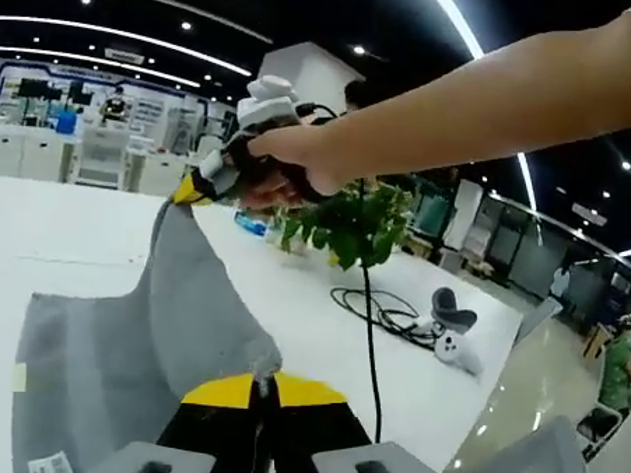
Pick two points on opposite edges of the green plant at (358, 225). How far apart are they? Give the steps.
Real size ≈ 33.2 cm
Edges: (289, 211), (403, 234)
Apparent size = √((403 - 289)² + (234 - 211)²) = 116 px
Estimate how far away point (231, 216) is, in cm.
120.4
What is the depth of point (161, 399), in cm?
27.4
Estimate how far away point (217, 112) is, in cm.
630.6
